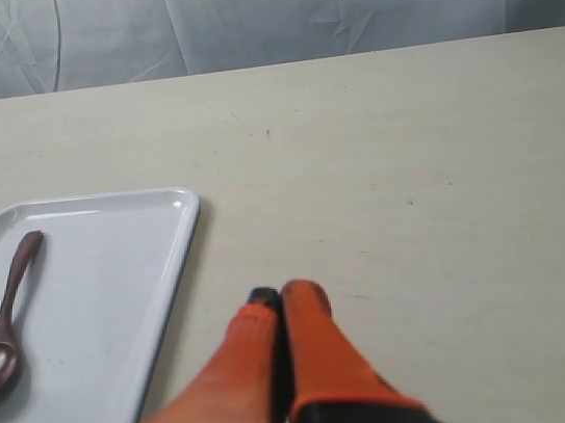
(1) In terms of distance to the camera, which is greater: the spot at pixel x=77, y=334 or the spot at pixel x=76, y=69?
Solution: The spot at pixel x=76, y=69.
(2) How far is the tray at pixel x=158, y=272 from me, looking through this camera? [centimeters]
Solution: 37.4cm.
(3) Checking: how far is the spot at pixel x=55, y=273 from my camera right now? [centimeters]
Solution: 39.1cm.
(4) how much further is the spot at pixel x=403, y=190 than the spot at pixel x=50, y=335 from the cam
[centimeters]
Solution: 5.6cm.
